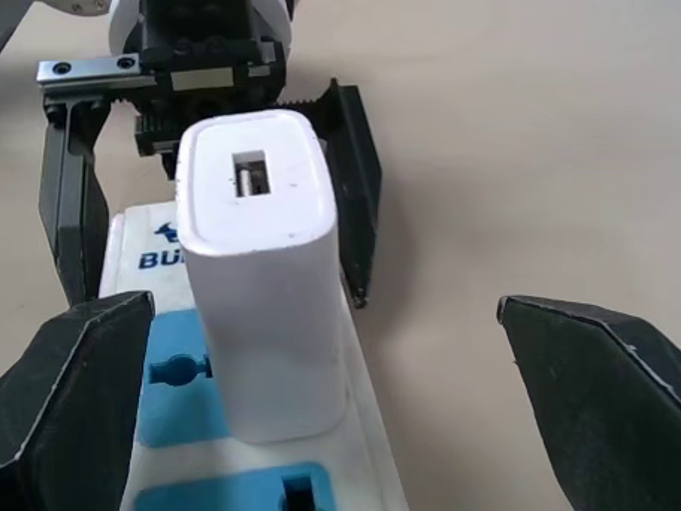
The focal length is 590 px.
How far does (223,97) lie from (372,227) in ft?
0.210

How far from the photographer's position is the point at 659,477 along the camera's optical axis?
2.76 inches

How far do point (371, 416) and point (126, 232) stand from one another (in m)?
0.079

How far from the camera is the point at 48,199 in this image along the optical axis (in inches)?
6.01

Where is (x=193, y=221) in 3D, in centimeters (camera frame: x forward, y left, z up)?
(9.0, 2.3, 0.5)

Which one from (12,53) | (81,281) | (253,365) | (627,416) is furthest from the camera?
(12,53)

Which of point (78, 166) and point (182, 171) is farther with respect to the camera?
point (78, 166)

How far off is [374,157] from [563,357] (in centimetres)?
9.9

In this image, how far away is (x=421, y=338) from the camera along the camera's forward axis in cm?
16.8

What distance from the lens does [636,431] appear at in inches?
2.88

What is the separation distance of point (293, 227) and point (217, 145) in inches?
1.12

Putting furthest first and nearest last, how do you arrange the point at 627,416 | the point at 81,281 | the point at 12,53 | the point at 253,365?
the point at 12,53
the point at 81,281
the point at 253,365
the point at 627,416

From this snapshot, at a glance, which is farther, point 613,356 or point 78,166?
point 78,166

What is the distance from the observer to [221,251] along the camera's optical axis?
0.085 meters

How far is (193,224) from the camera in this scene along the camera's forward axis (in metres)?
0.089

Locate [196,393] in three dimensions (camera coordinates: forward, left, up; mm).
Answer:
(116, 29, -28)

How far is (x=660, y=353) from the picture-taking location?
0.248 ft

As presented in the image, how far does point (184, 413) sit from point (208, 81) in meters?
0.103

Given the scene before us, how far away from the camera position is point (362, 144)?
174mm

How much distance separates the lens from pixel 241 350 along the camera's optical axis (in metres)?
0.097

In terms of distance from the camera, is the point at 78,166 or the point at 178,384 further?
the point at 78,166

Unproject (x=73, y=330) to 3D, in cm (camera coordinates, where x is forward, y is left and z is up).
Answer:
(7.4, 3.5, -1.0)

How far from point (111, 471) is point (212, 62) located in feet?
0.413
